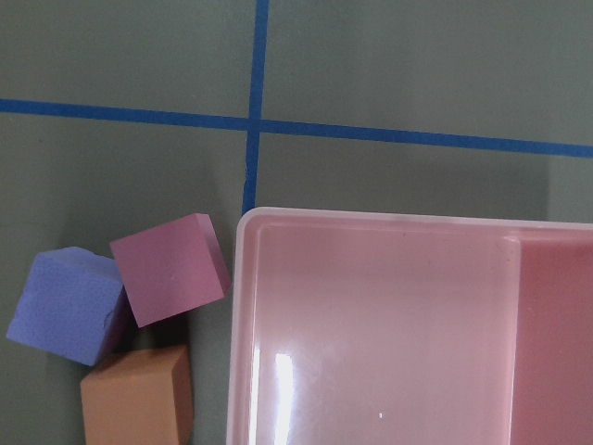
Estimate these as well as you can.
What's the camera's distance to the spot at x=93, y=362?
28.2cm.
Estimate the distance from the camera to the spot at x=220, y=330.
34.7cm.
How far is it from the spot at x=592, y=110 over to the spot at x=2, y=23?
49.1cm.
